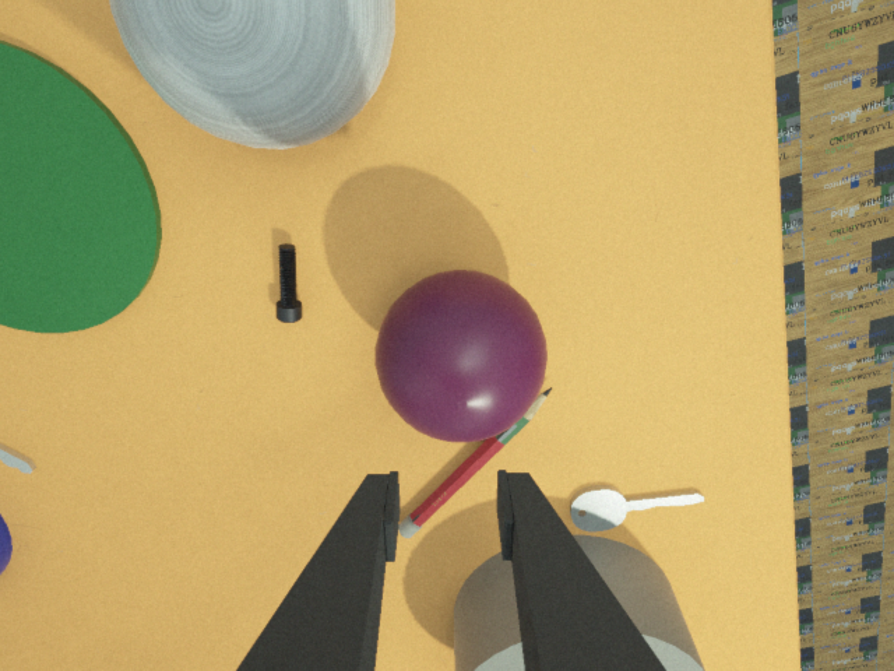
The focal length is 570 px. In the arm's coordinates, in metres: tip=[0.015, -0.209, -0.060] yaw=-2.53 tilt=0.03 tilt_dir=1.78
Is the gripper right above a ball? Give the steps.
Ball: at (461, 355)
Spot straight below the gripper: (448, 401)
Offset right in the image ≈ 0.003 m
Offset up in the image ≈ 0.014 m
Image right, in the arm's axes = (cos(yaw), sin(yaw)) = (cos(-2.53), sin(-2.53)) = (-0.819, -0.574)
Image up, in the arm's axes = (-sin(yaw), cos(yaw)) = (0.574, -0.819)
Move = offset right * image right + offset up * image up = 0.003 * (-0.819, -0.574) + 0.014 * (0.574, -0.819) = (0.006, -0.013) m
Goal = tip + move = (0.015, -0.209) + (0.006, -0.013) = (0.021, -0.222) m
Length of the move = sqrt(0.006^2 + (-0.013)^2) = 0.014 m
Lined up (within 0.02 m)? 0.014 < 0.02, so yes
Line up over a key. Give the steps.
Key: at (613, 506)
Spot straight below the gripper: (448, 401)
Offset right in the image ≈ 0.072 m
Offset up in the image ≈ -0.092 m
Image right, in the arm's axes = (cos(yaw), sin(yaw)) = (cos(-2.53), sin(-2.53)) = (-0.819, -0.574)
Image up, in the arm's axes = (-sin(yaw), cos(yaw)) = (0.574, -0.819)
Move = offset right * image right + offset up * image up = 0.072 * (-0.819, -0.574) + (-0.092) * (0.574, -0.819) = (-0.112, 0.034) m
Goal = tip + move = (0.015, -0.209) + (-0.112, 0.034) = (-0.097, -0.175) m
Length of the move = sqrt((-0.112)^2 + 0.034^2) = 0.117 m
Lined up to begin with (within 0.02 m)? 0.117 >= 0.02, so no
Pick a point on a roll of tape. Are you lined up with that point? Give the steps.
Roll of tape: at (623, 573)
Spot straight below the gripper: (448, 401)
Offset right in the image ≈ 0.075 m
Offset up in the image ≈ -0.116 m
Image right, in the arm's axes = (cos(yaw), sin(yaw)) = (cos(-2.53), sin(-2.53)) = (-0.819, -0.574)
Image up, in the arm's axes = (-sin(yaw), cos(yaw)) = (0.574, -0.819)
Move = offset right * image right + offset up * image up = 0.075 * (-0.819, -0.574) + (-0.116) * (0.574, -0.819) = (-0.128, 0.052) m
Goal = tip + move = (0.015, -0.209) + (-0.128, 0.052) = (-0.113, -0.157) m
Length of the move = sqrt((-0.128)^2 + 0.052^2) = 0.138 m
Lined up (within 0.02 m)? 0.138 >= 0.02, so no
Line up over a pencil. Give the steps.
Pencil: at (465, 473)
Spot straight below the gripper: (448, 401)
Offset right in the image ≈ 0.006 m
Offset up in the image ≈ -0.069 m
Image right, in the arm's axes = (cos(yaw), sin(yaw)) = (cos(-2.53), sin(-2.53)) = (-0.819, -0.574)
Image up, in the arm's axes = (-sin(yaw), cos(yaw)) = (0.574, -0.819)
Move = offset right * image right + offset up * image up = 0.006 * (-0.819, -0.574) + (-0.069) * (0.574, -0.819) = (-0.045, 0.053) m
Goal = tip + move = (0.015, -0.209) + (-0.045, 0.053) = (-0.030, -0.156) m
Length of the move = sqrt((-0.045)^2 + 0.053^2) = 0.070 m
Lined up to begin with (within 0.02 m)? 0.070 >= 0.02, so no
